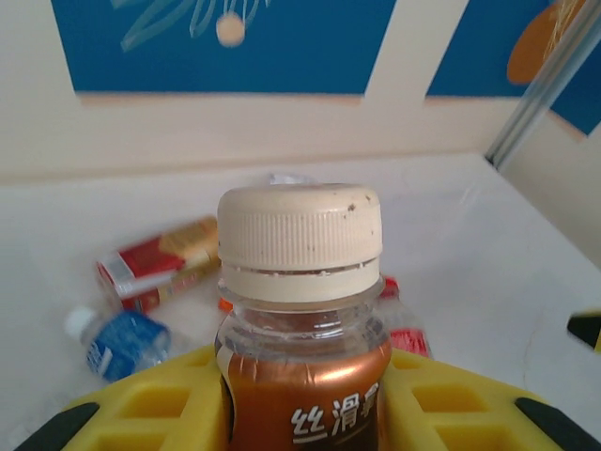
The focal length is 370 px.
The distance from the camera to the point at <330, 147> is 660 mm.
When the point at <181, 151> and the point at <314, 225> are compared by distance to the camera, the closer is the point at <314, 225>.
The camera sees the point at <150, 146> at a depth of 537 mm.
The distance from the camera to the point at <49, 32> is 397 mm.
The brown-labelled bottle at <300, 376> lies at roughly 58 mm from the camera.
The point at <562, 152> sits 718 mm from the camera.
